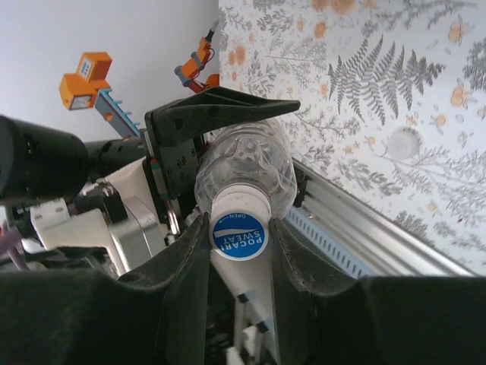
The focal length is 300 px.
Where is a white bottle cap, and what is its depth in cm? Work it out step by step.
Location: (240, 214)
Edges: (236, 260), (243, 184)
Span in pixels = sqrt((243 - 236)^2 + (260 - 184)^2) = 76 px
Physical span ≈ 3.7 cm
Depth = focal length * physical span / span in pixels = 300 * 3.7 / 76 = 14.6 cm
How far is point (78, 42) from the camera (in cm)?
60.9
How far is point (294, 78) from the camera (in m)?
0.490
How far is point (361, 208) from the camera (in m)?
0.427
